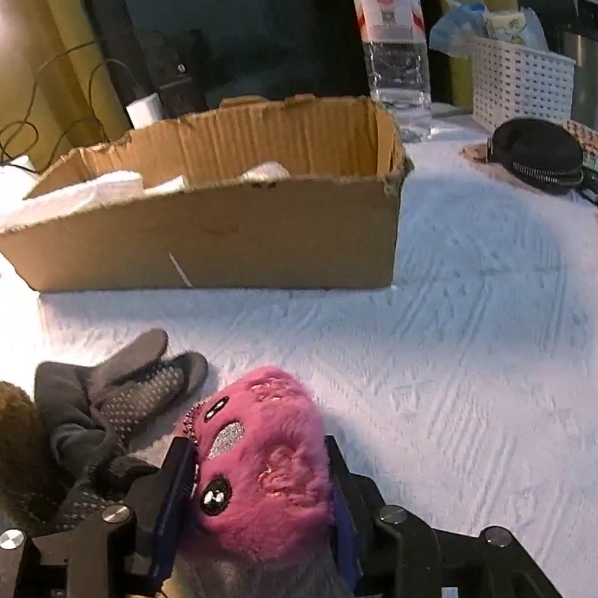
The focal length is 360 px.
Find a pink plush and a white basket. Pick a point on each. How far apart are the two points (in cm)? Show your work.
Pink plush: pixel (262, 490), depth ~ 8.9 cm
White basket: pixel (501, 96), depth ~ 22.9 cm
Offset in the image plane ~ 38.1 cm
Depth offset = 22.9 - 8.9 = 14.0 cm
Straight-line distance = sqrt(offset in the image plane**2 + depth offset**2) = sqrt(38.1**2 + 14.0**2) = 40.6 cm
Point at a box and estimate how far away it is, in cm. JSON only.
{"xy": [321, 226], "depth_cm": 14.6}
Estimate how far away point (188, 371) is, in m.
0.162
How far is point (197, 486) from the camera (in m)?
0.099
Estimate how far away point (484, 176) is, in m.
0.224
